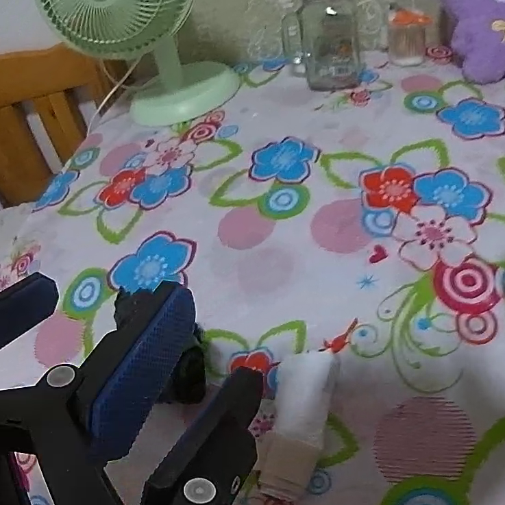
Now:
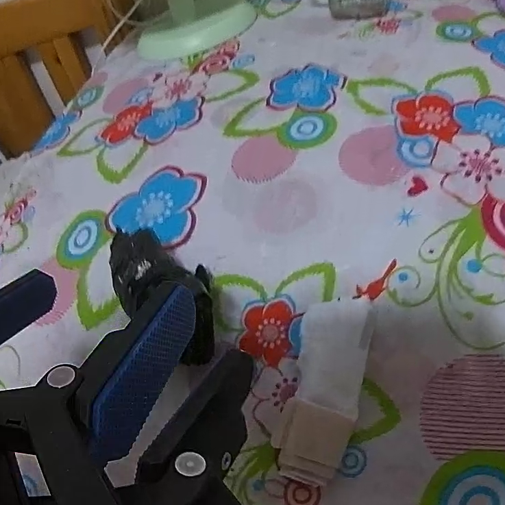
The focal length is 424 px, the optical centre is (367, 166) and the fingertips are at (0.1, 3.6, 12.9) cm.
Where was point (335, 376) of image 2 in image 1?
[305, 413]
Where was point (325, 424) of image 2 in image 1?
[296, 452]
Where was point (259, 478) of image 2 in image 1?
[243, 495]
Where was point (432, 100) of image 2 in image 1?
[395, 173]
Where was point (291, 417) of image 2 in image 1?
[269, 446]
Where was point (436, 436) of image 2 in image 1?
[388, 463]
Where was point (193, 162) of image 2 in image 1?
[184, 228]
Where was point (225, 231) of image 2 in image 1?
[213, 291]
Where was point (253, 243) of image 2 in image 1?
[237, 302]
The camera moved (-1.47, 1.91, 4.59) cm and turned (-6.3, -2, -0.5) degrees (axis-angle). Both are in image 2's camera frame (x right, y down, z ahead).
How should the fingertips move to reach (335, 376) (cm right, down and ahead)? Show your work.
In image 1: (305, 413)
Lens distortion: too large to triangulate
Depth ~ 18.0 cm
Right of the camera ~ -1.5 cm
Down from the camera ~ 9.8 cm
From the fingertips = (right, down, depth) - fingertips = (-1.5, 9.8, 18.0) - (0.1, 3.6, 12.9) = (-1.6, 6.2, 5.1) cm
Between the fingers? no
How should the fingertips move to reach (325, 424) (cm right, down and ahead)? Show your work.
In image 1: (296, 452)
Lens distortion: too large to triangulate
Depth ~ 16.4 cm
Right of the camera ~ -1.9 cm
Down from the camera ~ 11.6 cm
From the fingertips = (right, down, depth) - fingertips = (-1.9, 11.6, 16.4) - (0.1, 3.6, 12.9) = (-2.0, 8.0, 3.5) cm
Between the fingers? no
